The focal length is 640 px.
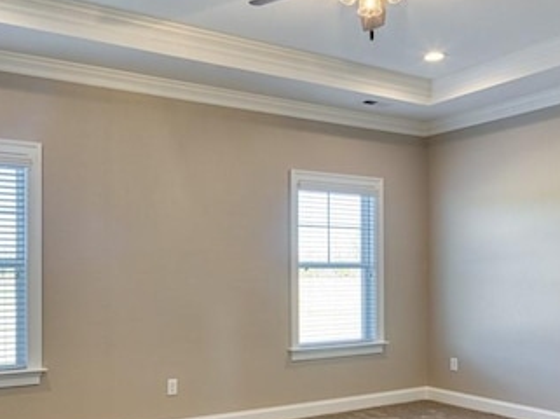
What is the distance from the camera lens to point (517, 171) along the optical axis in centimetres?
563

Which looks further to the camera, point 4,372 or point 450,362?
point 450,362

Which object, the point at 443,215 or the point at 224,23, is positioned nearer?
the point at 224,23

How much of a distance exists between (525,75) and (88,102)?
3184 mm

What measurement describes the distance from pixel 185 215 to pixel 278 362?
145cm

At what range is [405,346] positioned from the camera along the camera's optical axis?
20.0 ft

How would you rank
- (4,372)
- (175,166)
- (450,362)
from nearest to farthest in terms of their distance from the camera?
(4,372) → (175,166) → (450,362)

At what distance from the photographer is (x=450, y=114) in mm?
6072

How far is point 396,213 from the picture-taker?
6168mm

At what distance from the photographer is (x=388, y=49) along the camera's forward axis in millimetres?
4850

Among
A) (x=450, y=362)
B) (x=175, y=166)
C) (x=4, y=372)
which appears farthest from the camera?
(x=450, y=362)

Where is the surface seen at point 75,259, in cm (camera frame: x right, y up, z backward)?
(-142, -35, -435)

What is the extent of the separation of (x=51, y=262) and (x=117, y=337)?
2.35 feet

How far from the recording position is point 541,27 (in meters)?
4.48

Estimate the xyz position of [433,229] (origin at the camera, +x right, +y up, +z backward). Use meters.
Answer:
(1.48, -0.21, -6.31)

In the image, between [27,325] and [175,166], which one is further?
[175,166]

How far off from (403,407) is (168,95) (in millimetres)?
3419

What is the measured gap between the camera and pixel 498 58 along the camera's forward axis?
16.7 feet

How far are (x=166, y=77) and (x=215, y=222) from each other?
1.14m

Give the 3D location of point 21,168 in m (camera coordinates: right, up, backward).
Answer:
(-1.72, 0.27, -4.20)

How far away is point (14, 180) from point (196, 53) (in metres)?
1.48

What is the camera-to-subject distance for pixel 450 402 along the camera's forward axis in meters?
5.94

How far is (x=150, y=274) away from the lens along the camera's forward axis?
466 cm
